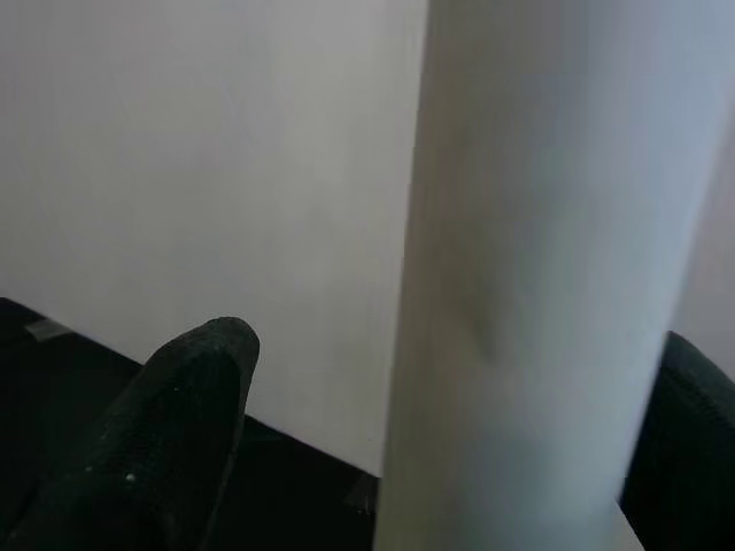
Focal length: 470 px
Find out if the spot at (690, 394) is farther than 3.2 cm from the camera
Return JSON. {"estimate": true}
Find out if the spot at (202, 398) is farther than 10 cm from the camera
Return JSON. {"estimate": false}
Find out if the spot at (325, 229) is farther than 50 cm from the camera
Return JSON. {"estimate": false}
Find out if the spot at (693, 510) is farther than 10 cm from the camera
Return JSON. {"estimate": false}
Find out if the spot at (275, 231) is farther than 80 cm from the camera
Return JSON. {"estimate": false}
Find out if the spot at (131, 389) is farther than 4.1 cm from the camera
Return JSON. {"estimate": true}
